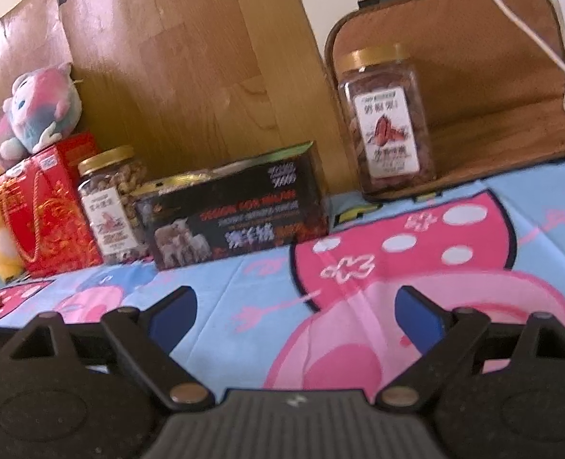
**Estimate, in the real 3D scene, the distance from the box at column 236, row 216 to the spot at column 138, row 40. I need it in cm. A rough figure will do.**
36 centimetres.

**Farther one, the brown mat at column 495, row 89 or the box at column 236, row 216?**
The brown mat.

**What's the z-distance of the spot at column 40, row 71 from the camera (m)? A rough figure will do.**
0.45 metres.

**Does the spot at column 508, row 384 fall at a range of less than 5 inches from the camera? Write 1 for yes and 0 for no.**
1

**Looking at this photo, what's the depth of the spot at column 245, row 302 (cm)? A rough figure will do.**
27 centimetres.

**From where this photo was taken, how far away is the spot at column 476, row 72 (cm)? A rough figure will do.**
41 centimetres.

